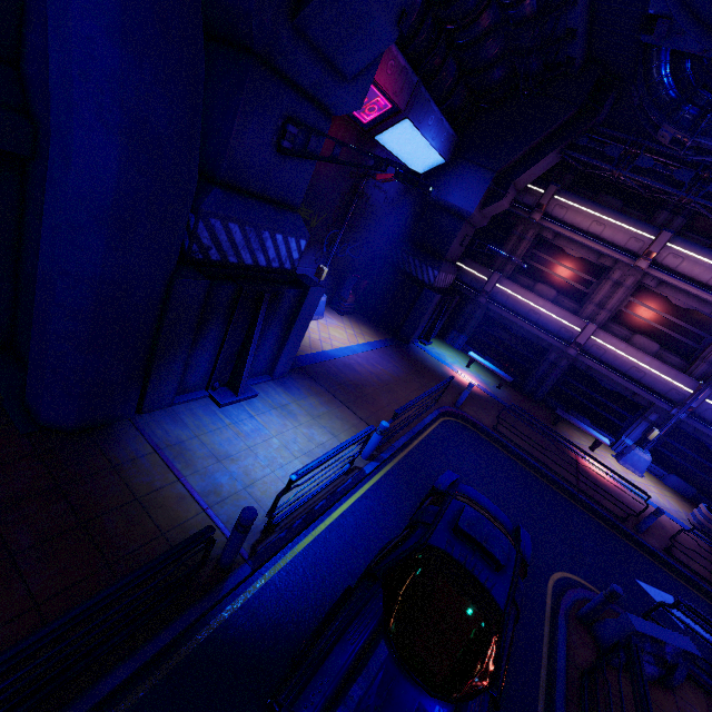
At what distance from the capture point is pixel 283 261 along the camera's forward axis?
813cm

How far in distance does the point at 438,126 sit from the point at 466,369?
10.9 m

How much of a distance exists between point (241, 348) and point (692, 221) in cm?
1969

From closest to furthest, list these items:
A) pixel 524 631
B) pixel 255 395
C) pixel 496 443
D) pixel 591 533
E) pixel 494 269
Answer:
pixel 524 631 < pixel 255 395 < pixel 591 533 < pixel 496 443 < pixel 494 269

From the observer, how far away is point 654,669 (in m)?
6.47

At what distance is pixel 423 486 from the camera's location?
8.84 m

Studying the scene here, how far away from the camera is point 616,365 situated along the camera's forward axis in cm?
1664

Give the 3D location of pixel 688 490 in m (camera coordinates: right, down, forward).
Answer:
(15.36, 6.20, 16.47)

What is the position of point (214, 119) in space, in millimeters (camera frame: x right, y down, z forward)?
(-2378, -3964, 5969)

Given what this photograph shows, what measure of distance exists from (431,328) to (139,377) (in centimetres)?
1494

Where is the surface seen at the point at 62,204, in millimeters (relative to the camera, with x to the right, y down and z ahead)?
(-3461, -1793, 4203)

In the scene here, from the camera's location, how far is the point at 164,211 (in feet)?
15.7

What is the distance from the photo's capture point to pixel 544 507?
34.7ft

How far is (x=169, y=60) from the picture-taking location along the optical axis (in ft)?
13.8

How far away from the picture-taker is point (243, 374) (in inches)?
310

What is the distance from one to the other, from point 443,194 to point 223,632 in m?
17.0

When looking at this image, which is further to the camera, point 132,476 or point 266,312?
point 266,312

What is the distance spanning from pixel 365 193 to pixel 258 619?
553 inches

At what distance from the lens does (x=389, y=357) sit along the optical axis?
48.7 feet

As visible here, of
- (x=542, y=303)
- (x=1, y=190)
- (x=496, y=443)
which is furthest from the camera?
(x=542, y=303)

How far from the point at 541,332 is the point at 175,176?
1806cm

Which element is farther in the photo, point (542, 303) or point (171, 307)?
point (542, 303)
